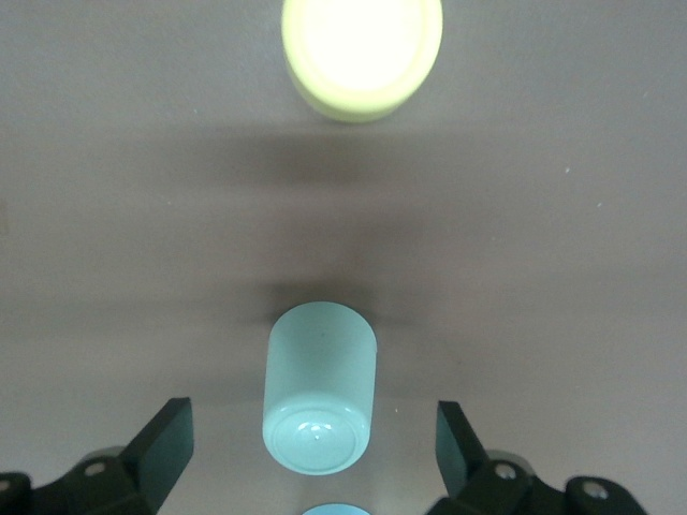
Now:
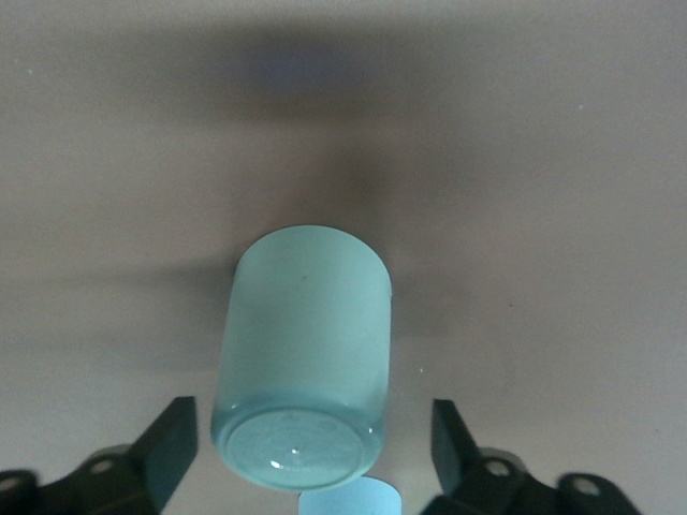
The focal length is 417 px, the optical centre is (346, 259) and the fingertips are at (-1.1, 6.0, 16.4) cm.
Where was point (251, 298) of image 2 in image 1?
[288, 344]
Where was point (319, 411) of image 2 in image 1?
[332, 412]
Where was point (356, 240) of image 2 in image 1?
[356, 314]
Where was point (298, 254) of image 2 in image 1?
[319, 320]
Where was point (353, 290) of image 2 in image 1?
[353, 344]
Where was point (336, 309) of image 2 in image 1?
[343, 354]
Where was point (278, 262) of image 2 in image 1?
[306, 323]
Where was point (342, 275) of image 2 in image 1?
[347, 335]
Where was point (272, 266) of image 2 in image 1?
[301, 326]
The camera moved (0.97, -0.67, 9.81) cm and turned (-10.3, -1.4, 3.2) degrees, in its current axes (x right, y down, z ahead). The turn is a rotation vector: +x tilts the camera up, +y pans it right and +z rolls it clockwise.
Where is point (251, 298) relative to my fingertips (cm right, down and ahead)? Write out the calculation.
Match in image 1: (288, 344)
Lens distortion: small
With the camera's turn undone = (288, 344) rotated by (10.3, 1.4, -3.2) degrees = (302, 271)
Parallax in x = 302 - 251 = 51 px
Pixels from centre = 302 - 346 = -44 px
Depth = (focal length * move right - pixels from centre * move ahead) / parallax = (417 * 0.97 - (-44) * 9.81) / 51 = (404.49 - (-431.64)) / 51 = 836.13 / 51 = 16.4 cm
Right of the camera = (x - centre x) * depth / focal length = (251 - 346) * 16.4 / 417 = -3.7 cm
Down from the camera = (y - centre y) * depth / focal length = (298 - 259) * 16.4 / 417 = 1.5 cm
Offset = (right, down, depth) - fingertips = (-3.7, 1.5, 16.4) - (-1.1, 6.0, 16.4) = (-2.6, -4.5, 0.0) cm
Between the fingers? no
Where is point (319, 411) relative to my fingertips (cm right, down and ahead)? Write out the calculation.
Match in image 1: (332, 412)
Lens distortion: small
With the camera's turn undone = (332, 412) rotated by (10.3, 1.4, -3.2) degrees = (349, 332)
Parallax in y = 332 - 411 = -79 px
Pixels from centre = 332 - 259 = 73 px
Depth = (focal length * move down - pixels from centre * move ahead) / parallax = (417 * (-0.67) - 73 * 9.81) / (-79) = (-279.39 - 716.13) / (-79) = -995.52 / (-79) = 12.6 cm
Right of the camera = (x - centre x) * depth / focal length = (319 - 346) * 12.6 / 417 = -0.8 cm
Down from the camera = (y - centre y) * depth / focal length = (411 - 259) * 12.6 / 417 = 4.6 cm
Offset = (right, down, depth) - fingertips = (-0.8, 4.6, 12.6) - (-1.1, 6.0, 16.4) = (0.3, -1.4, -3.8) cm
Between the fingers? maybe
